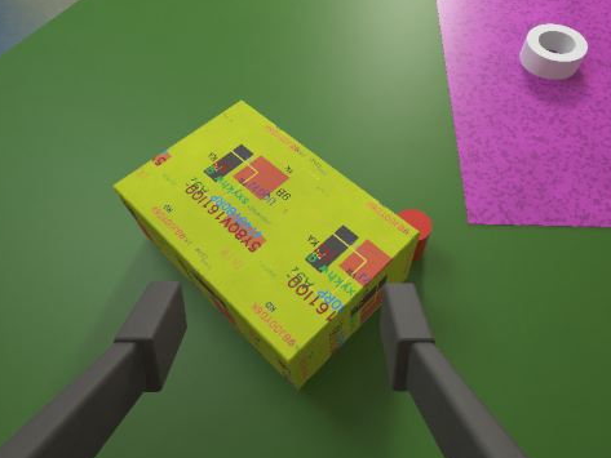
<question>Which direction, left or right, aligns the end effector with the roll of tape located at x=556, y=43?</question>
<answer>Right.</answer>
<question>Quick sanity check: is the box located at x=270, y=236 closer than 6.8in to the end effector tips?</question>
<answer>Yes.</answer>
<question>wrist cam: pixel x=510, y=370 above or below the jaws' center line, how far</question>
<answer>Down: 4in.</answer>
